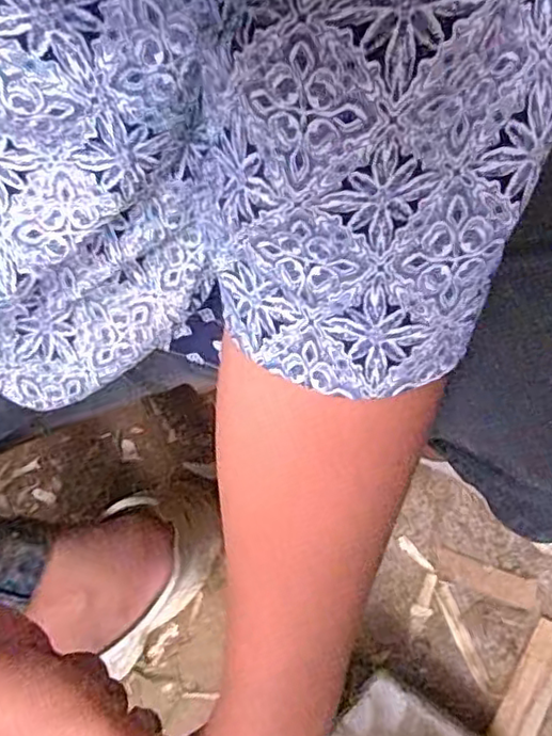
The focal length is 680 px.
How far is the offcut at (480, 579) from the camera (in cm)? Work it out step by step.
Endpoints: (436, 561), (538, 599)
Real size ≈ 9.5 cm
Apparent size = √((538 − 436)² + (599 − 561)²) = 109 px
Depth = focal length × real size ÷ apparent size = 680 × 9.5 ÷ 109 = 59.3 cm
